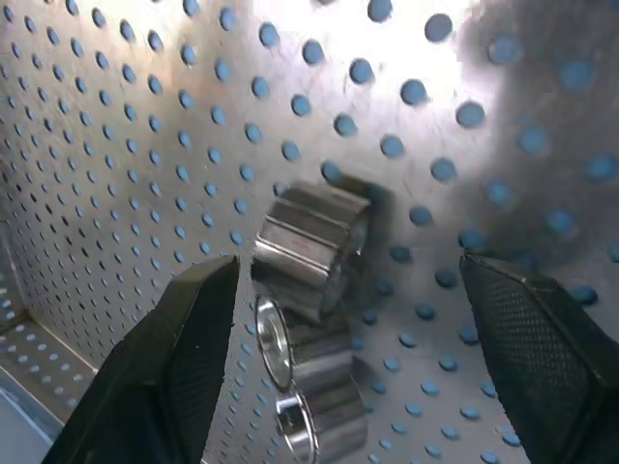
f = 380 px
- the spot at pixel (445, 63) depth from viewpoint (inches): 3.5
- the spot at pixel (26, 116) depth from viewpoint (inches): 7.7
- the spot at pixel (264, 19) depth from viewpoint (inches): 4.2
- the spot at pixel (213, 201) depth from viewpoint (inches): 5.9
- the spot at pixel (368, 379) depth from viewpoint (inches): 5.7
